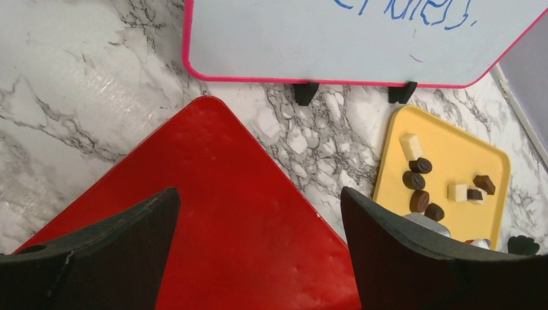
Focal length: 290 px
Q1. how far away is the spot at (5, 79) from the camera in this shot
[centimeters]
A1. About 22.5 centimeters.

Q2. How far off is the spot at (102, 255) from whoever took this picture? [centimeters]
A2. About 8.0 centimeters.

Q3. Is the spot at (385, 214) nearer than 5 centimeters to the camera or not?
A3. No.

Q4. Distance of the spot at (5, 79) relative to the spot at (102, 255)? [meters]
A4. About 0.234 meters.

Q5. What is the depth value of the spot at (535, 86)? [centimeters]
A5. About 52.3 centimeters.

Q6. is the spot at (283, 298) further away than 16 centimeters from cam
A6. Yes.

